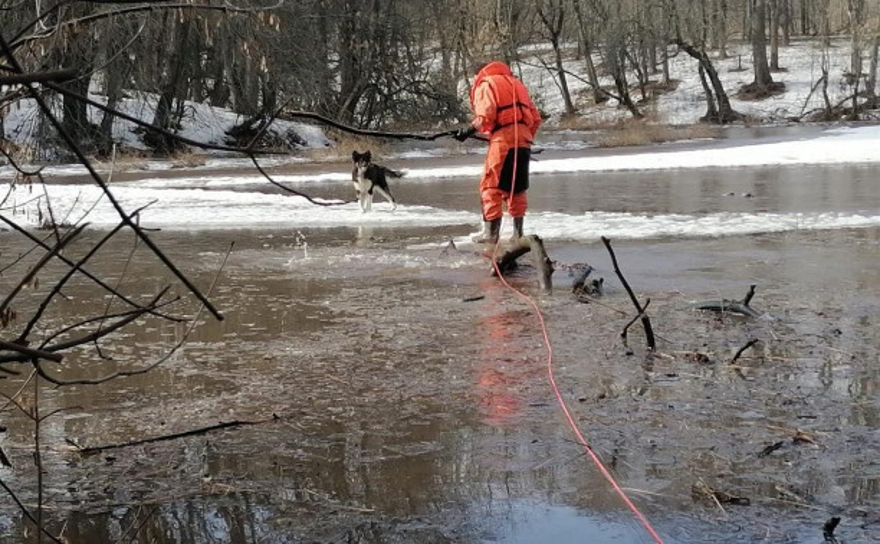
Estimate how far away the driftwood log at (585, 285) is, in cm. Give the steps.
Edge pixels: (586, 264), (586, 301)
True span ~ 26.6 cm
Span in the image = 301 - 264 = 37 px
Focal length ~ 1100 px
Depth = focal length * true span / span in the image = 1100 * 26.6 / 37 = 790.8 cm
